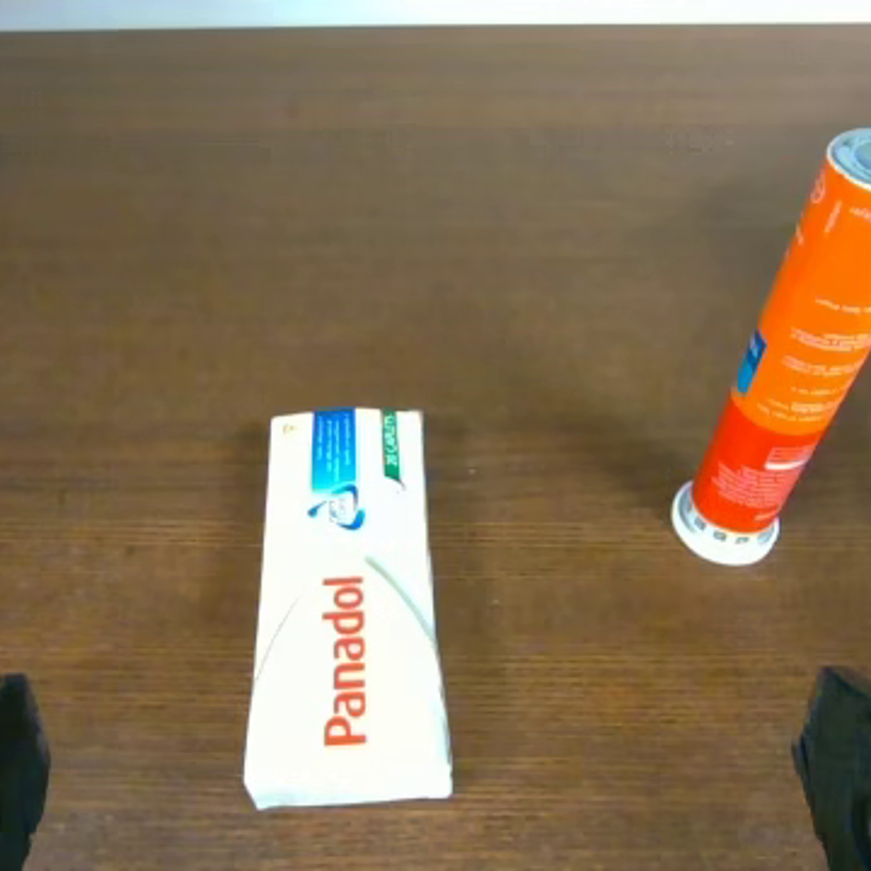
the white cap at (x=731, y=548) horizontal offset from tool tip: 10 cm right.
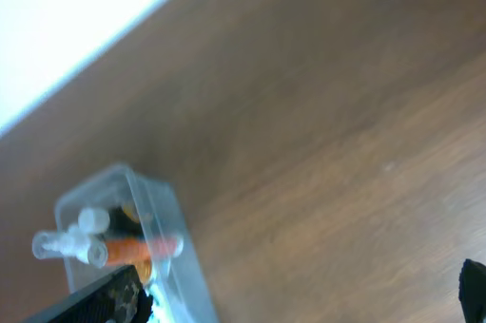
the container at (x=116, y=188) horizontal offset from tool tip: 24 cm left.
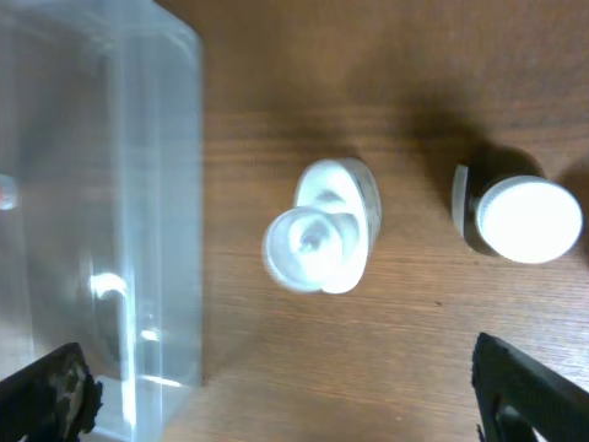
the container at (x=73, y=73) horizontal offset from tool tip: 16 cm left.
